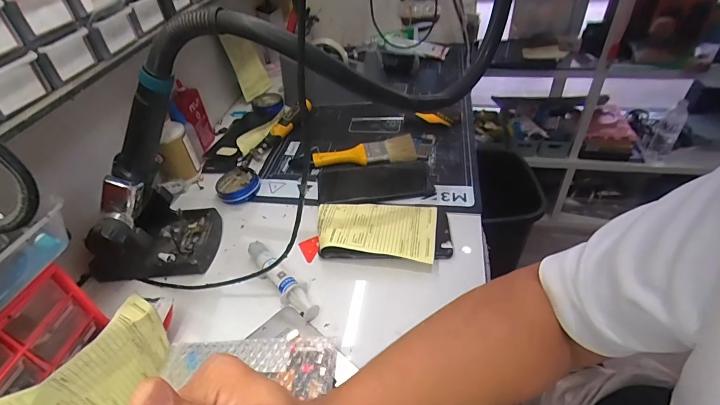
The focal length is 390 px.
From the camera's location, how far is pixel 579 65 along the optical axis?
1.300 m

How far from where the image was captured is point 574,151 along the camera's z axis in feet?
4.300

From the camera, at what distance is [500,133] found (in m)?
1.394

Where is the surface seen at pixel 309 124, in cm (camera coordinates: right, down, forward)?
(-9.7, -14.9, 73.7)

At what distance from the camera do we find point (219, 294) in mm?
449

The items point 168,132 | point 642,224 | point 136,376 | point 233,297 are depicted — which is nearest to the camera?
point 642,224

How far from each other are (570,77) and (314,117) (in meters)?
1.036

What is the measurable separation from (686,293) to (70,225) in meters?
0.579

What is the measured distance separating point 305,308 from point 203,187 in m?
0.306

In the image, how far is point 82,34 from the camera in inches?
13.45

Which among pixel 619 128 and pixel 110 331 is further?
pixel 619 128

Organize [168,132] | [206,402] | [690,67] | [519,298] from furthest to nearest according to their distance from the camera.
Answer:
1. [690,67]
2. [168,132]
3. [519,298]
4. [206,402]

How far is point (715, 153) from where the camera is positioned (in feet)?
4.439

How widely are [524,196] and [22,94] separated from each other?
4.843 ft

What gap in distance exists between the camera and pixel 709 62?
1.258 m

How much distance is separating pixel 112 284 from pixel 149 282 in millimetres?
50

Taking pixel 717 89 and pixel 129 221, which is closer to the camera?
pixel 129 221

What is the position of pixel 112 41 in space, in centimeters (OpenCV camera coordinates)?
(-23.5, -15.3, 36.7)

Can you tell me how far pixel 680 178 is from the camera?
1480mm

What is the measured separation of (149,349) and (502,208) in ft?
4.464

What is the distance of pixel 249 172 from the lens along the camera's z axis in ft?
1.958

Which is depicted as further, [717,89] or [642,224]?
[717,89]

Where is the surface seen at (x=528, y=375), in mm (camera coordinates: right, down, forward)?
(129, 132, 295)
